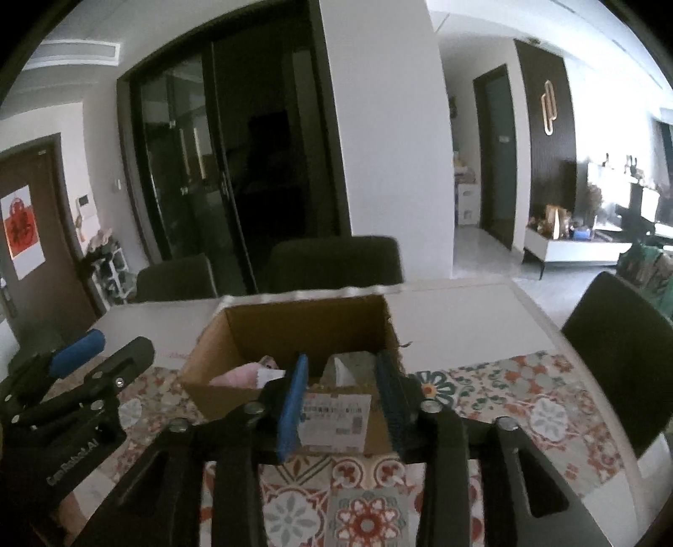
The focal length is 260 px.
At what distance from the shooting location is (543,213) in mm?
1904

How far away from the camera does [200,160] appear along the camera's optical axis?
53.38 inches

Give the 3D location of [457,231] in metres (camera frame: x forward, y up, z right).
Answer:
(3.097, 0.762, 1.537)

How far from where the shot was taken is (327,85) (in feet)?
3.363

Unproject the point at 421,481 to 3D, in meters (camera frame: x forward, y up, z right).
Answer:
(0.236, -0.228, 0.096)

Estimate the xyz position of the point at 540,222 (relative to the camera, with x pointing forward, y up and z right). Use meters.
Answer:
(1.776, 0.607, 1.813)

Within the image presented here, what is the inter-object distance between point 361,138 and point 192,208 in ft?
3.973

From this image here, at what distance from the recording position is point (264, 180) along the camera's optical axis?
1.465 meters

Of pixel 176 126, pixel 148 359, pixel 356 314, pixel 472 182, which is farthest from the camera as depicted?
pixel 472 182

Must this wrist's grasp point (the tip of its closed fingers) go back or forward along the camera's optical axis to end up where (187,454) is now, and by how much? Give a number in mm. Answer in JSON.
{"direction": "back", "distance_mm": 74}

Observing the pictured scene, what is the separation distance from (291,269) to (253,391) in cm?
51.5

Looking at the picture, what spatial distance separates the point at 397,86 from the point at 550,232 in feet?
5.833

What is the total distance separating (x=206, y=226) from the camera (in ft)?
5.222

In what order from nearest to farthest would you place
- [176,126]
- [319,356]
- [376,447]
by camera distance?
[376,447] → [319,356] → [176,126]

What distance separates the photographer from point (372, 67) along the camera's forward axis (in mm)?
959

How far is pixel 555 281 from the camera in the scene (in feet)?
5.870

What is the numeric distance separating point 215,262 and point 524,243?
2.741m

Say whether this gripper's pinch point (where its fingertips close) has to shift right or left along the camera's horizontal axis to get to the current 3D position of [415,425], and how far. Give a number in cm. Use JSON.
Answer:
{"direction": "right", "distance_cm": 2.4}

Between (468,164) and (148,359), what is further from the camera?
(468,164)

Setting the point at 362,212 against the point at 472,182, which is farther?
the point at 472,182

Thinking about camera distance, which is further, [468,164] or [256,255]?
[468,164]

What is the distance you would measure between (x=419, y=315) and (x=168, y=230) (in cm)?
189.0

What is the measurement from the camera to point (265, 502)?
22.8 centimetres

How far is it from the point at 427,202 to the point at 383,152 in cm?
36.0

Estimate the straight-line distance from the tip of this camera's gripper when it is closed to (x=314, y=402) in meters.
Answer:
0.112

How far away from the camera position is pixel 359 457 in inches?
11.04

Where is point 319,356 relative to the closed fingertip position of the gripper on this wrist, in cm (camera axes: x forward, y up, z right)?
(24.9, -6.2, -3.2)
